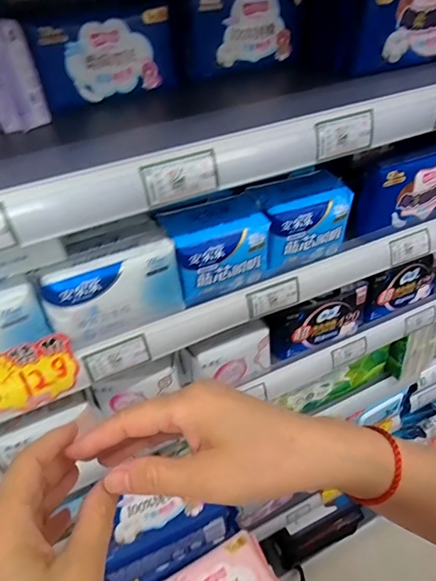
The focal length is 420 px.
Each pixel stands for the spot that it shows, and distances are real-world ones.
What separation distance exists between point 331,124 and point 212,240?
5.90 inches

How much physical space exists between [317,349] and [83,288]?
1.240 feet

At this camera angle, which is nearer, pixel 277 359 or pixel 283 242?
pixel 283 242

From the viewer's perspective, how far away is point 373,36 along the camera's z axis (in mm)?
441

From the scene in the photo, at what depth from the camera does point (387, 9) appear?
0.427 metres

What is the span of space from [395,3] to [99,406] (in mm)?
566

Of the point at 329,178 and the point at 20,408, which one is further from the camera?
the point at 329,178

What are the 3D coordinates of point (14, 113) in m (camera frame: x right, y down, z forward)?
(-0.190, -0.165, 0.394)

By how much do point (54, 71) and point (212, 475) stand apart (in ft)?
1.303

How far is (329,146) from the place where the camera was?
1.271 feet

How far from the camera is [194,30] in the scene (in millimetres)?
453

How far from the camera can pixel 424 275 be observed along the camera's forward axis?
2.175ft

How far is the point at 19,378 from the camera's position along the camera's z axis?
1.321 feet

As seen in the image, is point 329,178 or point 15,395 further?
point 329,178

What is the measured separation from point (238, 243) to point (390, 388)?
0.605 meters

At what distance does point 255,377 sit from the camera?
23.51 inches

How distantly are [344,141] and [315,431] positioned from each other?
278 millimetres

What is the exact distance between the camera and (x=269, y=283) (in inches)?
18.92

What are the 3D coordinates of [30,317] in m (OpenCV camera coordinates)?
(-0.165, 0.024, 0.370)

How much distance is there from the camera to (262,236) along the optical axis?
1.398 ft

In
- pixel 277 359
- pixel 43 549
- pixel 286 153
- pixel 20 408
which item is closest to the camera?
pixel 43 549

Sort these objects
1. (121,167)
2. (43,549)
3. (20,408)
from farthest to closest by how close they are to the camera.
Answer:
(20,408), (121,167), (43,549)

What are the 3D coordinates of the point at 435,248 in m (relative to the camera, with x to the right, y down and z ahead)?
(0.299, -0.058, 0.579)
